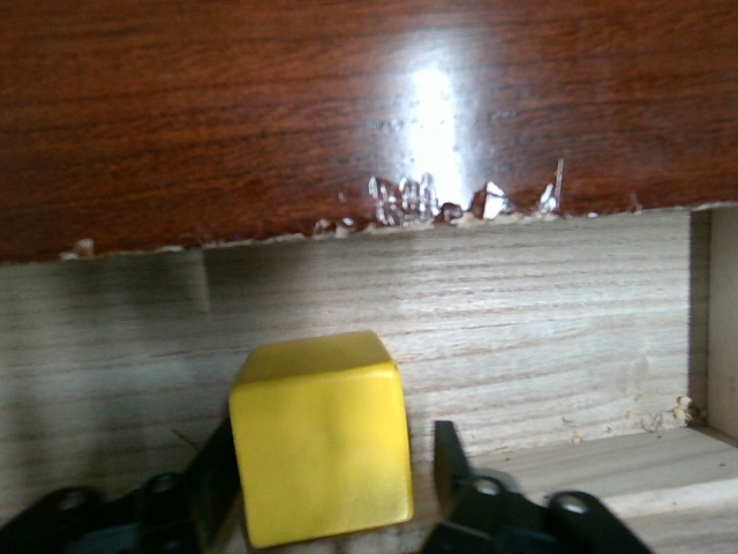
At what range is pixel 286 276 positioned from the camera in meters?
0.168

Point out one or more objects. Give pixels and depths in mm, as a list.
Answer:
- yellow block (323, 436): 126 mm

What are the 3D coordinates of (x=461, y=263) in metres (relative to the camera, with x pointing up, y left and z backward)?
(0.006, -0.035, -0.176)

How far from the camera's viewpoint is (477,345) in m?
0.180

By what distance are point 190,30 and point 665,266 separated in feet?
0.642

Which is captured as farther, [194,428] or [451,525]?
[194,428]

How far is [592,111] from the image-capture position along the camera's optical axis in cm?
8.7

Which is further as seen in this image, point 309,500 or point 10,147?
point 309,500

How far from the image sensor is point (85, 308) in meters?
0.161

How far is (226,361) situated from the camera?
16.8 centimetres

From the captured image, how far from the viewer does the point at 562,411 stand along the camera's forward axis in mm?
187

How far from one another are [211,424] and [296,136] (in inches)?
5.08

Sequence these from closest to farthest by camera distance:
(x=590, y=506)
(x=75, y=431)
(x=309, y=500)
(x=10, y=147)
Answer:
(x=10, y=147), (x=590, y=506), (x=309, y=500), (x=75, y=431)

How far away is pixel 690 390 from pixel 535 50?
181mm

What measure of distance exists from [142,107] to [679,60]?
0.339 ft

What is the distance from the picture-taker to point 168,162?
0.259ft

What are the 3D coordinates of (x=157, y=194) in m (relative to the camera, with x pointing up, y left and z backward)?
(0.015, 0.038, -0.079)

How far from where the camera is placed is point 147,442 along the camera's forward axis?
6.58 inches
